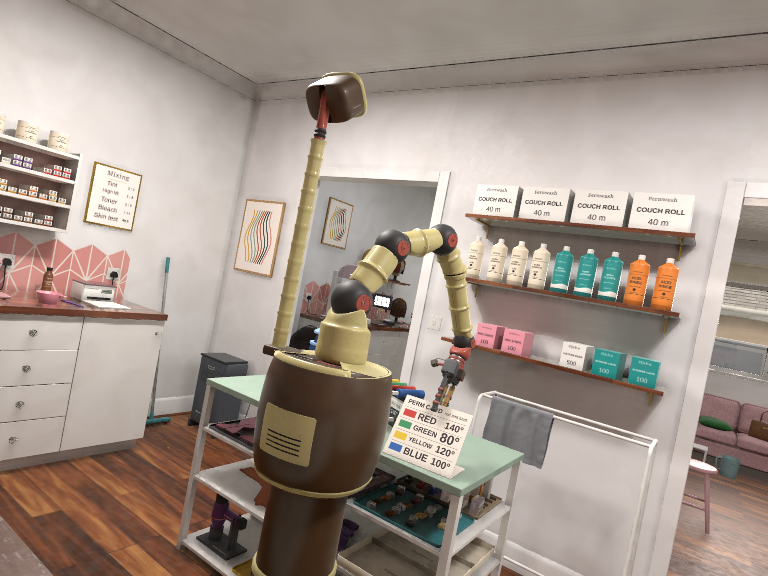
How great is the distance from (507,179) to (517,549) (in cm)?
202.9

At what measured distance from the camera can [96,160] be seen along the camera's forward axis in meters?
3.239

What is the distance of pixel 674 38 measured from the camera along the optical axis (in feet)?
7.672

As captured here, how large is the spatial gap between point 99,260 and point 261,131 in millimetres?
1621

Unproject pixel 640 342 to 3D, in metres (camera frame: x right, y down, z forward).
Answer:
(1.249, 0.265, 2.406)

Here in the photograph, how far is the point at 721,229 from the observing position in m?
2.256

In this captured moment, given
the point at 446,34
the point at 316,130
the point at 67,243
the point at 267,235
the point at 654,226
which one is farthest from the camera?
the point at 267,235

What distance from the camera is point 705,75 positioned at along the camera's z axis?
2.362 m

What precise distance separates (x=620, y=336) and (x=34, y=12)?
3690mm

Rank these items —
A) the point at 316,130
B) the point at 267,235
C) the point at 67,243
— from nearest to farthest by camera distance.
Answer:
the point at 316,130 < the point at 67,243 < the point at 267,235

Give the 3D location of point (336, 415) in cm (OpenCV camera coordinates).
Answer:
(-12.4, 33.4, 129.4)

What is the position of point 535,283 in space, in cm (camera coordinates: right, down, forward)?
(77.1, -2.3, 251.6)

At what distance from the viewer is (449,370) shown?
69.83 inches

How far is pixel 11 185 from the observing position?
288.0 cm

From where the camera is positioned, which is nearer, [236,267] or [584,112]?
[584,112]

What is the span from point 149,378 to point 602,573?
281.1cm

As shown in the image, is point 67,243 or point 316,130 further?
point 67,243

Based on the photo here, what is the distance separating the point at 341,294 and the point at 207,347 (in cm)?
309.7

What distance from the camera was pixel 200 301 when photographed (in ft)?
13.323

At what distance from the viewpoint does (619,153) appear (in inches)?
100.08

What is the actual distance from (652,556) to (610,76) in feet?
7.796

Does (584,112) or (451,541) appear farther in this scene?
(584,112)

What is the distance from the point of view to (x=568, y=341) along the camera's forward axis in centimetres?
259.1
